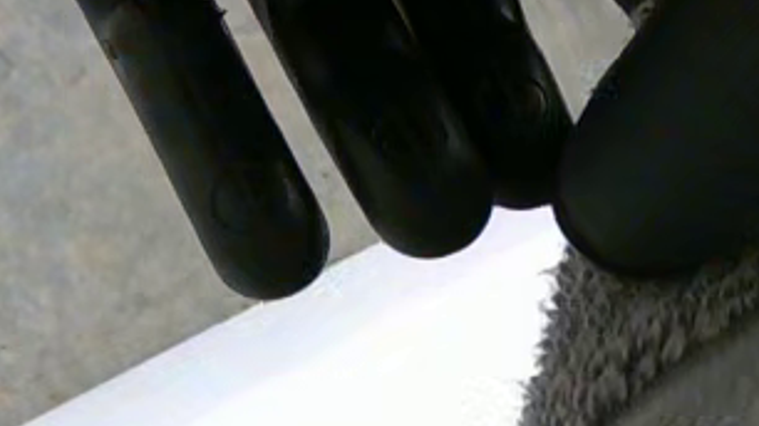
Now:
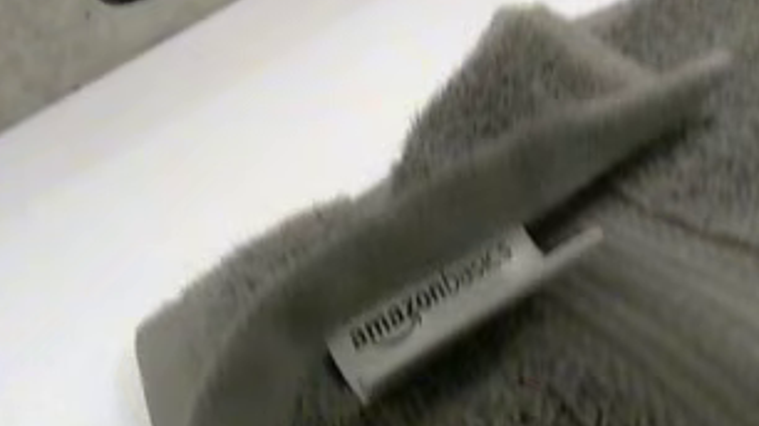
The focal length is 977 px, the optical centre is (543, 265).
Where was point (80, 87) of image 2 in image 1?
[250, 307]
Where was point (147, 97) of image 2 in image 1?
[318, 317]
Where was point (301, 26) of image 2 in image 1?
[479, 248]
